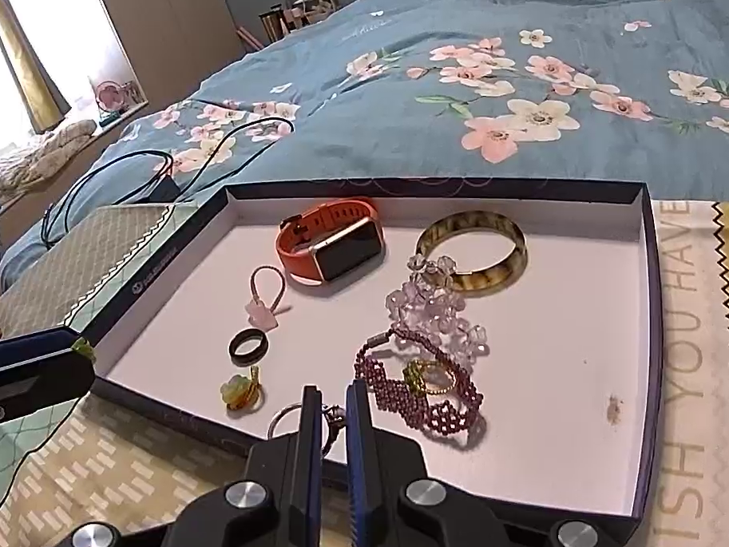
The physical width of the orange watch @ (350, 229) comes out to 2.5 inches.
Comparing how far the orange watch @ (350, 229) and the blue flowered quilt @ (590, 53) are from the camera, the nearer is the orange watch.
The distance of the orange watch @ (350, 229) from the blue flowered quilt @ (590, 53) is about 27.4 inches.
